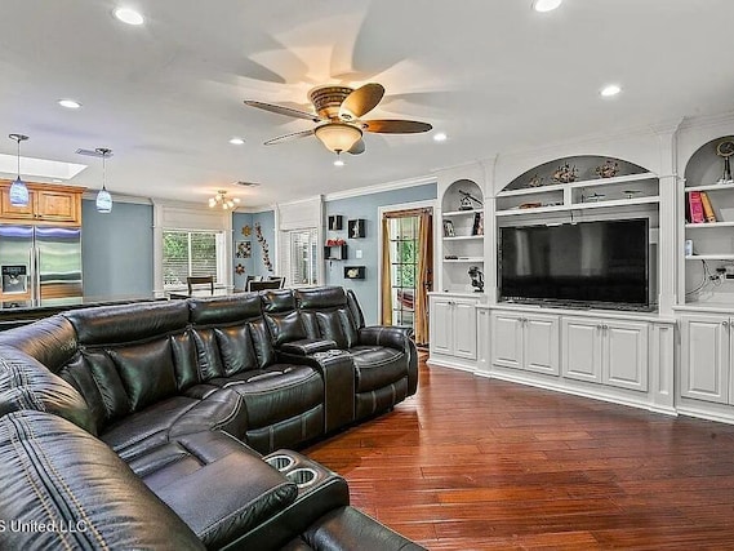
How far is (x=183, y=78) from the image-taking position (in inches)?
118

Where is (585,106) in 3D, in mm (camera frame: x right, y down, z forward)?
(1766, -1364, 3525)

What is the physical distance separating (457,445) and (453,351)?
251 centimetres

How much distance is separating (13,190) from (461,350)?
5158 millimetres

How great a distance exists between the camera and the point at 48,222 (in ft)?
21.6

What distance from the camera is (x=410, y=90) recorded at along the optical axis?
3.22 meters

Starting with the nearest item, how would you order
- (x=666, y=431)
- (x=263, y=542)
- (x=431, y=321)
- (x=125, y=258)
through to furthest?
(x=263, y=542), (x=666, y=431), (x=431, y=321), (x=125, y=258)

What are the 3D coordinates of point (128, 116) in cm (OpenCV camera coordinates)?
(-200, -133, 380)

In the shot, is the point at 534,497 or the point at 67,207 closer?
the point at 534,497

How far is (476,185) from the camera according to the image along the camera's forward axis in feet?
18.8

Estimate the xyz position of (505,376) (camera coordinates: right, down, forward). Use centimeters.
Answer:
(160, 116, 507)

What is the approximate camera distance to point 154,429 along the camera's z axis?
2.27m

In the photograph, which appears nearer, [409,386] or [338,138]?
[338,138]

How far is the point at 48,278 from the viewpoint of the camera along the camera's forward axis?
6.55 m

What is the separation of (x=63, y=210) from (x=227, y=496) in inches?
276

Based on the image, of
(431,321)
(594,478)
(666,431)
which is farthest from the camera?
(431,321)

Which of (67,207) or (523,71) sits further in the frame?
(67,207)

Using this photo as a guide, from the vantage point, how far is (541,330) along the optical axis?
15.6 ft

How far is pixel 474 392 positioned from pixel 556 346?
39.7 inches

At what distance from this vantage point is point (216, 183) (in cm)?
710

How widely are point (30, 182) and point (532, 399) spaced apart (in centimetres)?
711

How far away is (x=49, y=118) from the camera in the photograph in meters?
3.81

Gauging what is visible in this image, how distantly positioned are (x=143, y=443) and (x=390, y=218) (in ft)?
18.0
